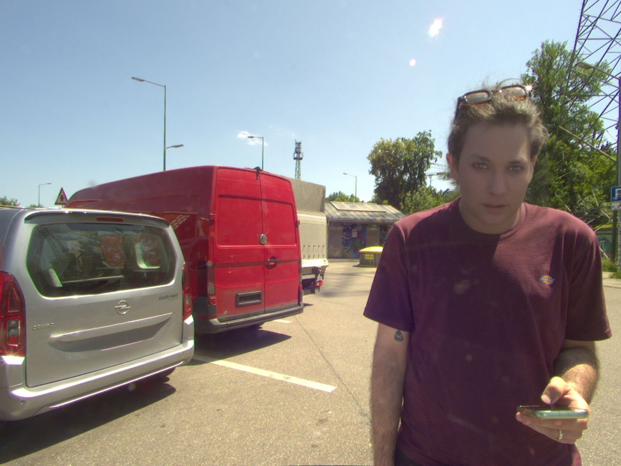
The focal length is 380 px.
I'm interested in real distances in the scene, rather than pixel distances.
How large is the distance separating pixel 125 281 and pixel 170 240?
26.1 inches

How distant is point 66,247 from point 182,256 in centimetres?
103

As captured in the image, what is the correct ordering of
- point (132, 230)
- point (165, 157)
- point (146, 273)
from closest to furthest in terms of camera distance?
point (132, 230) < point (146, 273) < point (165, 157)

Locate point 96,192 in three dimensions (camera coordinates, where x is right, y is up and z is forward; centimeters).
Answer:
(-400, 69, 701)

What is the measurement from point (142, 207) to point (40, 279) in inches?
126

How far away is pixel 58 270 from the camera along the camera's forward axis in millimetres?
3213

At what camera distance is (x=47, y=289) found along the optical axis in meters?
2.92

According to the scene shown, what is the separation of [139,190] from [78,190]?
224 cm

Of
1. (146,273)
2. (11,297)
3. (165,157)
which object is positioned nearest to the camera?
(11,297)

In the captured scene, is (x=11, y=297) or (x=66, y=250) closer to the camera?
(x=11, y=297)

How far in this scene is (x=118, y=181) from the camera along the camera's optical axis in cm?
650

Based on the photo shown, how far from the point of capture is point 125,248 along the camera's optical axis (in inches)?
154

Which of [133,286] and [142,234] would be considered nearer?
[133,286]

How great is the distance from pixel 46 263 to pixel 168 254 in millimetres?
1104

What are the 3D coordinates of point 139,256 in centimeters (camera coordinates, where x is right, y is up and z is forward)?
(-200, -26, 433)

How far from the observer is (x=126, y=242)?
4.38 meters

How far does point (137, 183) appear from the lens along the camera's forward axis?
6128mm

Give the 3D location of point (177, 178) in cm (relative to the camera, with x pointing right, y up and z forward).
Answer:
(-198, 73, 544)

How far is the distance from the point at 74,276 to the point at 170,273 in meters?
0.85

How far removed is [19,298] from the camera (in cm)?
277

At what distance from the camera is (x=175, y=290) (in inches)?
151

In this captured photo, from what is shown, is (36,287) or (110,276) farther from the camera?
(110,276)

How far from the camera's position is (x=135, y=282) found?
3521 mm
